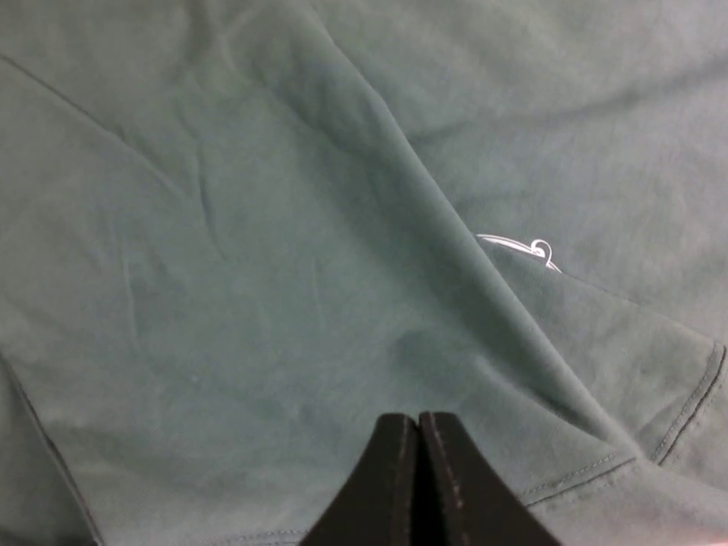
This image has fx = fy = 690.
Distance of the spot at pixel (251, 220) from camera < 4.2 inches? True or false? False.
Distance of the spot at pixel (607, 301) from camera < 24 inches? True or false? True.
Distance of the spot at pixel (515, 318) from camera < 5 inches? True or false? False.
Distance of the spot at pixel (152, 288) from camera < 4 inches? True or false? False.
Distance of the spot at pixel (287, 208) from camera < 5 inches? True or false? False.
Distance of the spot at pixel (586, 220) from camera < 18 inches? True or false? True.
